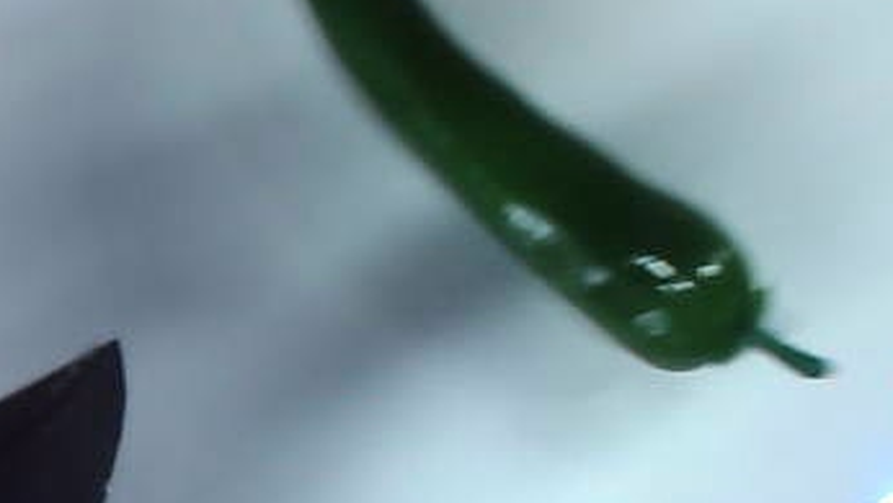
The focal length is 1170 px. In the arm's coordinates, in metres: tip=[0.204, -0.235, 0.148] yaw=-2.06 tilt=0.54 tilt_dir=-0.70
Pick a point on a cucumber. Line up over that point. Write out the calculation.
Cucumber: pixel (494, 130)
Going straight down, the gripper lands at: (455, 362)
Offset right in the picture ≈ 0.005 m
Offset up in the picture ≈ 0.046 m
Picture right, in the arm's axes = (cos(yaw), sin(yaw)) = (cos(-2.06), sin(-2.06)) = (-0.470, -0.883)
Picture up, in the arm's axes = (-sin(yaw), cos(yaw)) = (0.883, -0.470)
Move = offset right · picture right + offset up · picture up = 0.005 · (-0.470, -0.883) + 0.046 · (0.883, -0.470) = (0.038, -0.026) m
Goal = tip + move = (0.204, -0.235) + (0.038, -0.026) = (0.242, -0.261) m
Distance to move = √(0.038² + (-0.026)²) = 0.046 m
Already lined up (within 0.02 m)? 0.046 ≥ 0.02, so no
